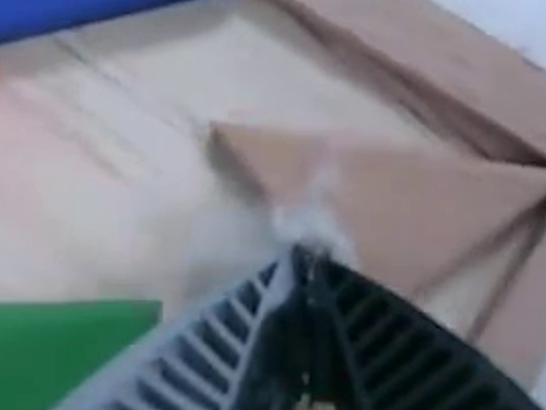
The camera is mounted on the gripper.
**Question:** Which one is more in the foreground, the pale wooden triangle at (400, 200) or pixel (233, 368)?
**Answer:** Pixel (233, 368) is nearer the lens.

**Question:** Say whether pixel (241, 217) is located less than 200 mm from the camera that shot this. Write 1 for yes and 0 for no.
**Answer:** 1

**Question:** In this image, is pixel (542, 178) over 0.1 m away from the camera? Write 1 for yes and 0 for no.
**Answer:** 1

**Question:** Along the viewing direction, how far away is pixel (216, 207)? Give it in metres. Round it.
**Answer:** About 0.14 m.

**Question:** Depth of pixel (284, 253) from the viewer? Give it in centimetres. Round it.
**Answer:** Its depth is about 13 cm.

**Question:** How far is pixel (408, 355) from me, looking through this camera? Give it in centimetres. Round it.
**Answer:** Close to 11 cm.

